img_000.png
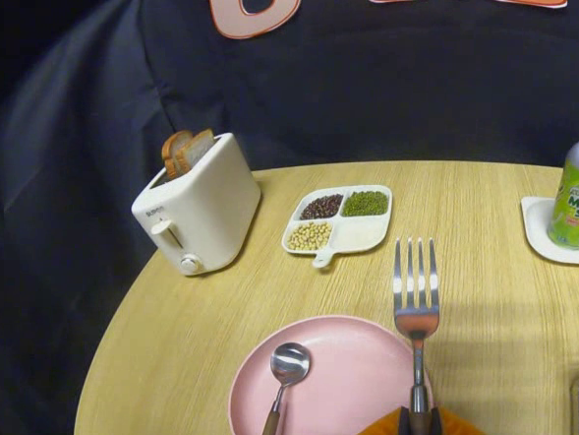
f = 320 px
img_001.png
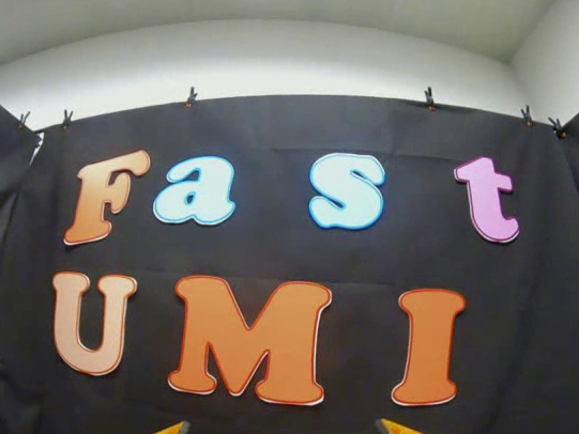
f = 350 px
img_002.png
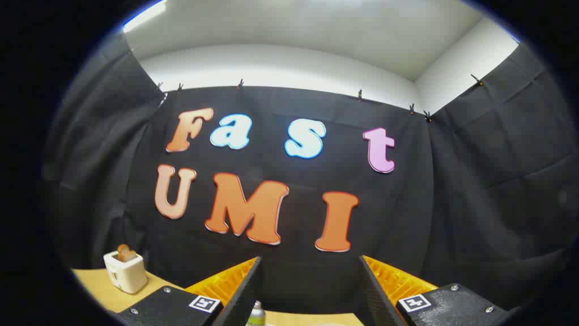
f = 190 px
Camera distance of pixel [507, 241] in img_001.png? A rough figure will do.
Approx. 80 cm

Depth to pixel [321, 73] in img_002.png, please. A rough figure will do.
Approx. 168 cm

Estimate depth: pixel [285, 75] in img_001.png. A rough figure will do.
Approx. 164 cm

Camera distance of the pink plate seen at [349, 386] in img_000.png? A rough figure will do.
Approx. 27 cm

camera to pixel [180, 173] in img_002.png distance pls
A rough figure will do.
Approx. 88 cm

